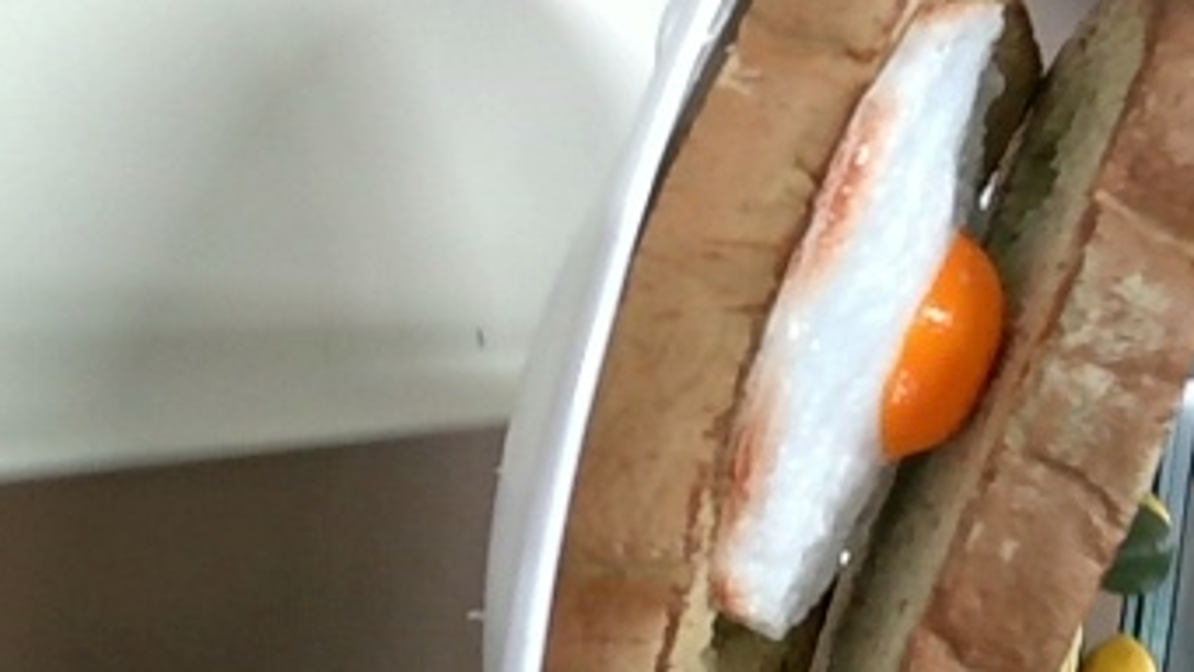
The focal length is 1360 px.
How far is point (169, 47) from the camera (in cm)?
20.7
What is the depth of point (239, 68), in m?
0.22
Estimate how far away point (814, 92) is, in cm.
15.2
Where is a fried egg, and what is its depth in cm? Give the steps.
Position in the image: (936, 348)
Opposite edges: (784, 634), (992, 9)
Size in the image = √((992 − 784)² + (634 − 9)²) = 659 px
Physical size ≈ 8.6 cm
Distance = focal length × physical size ÷ size in the image = 1360 × 8.6 ÷ 659 = 17.7 cm
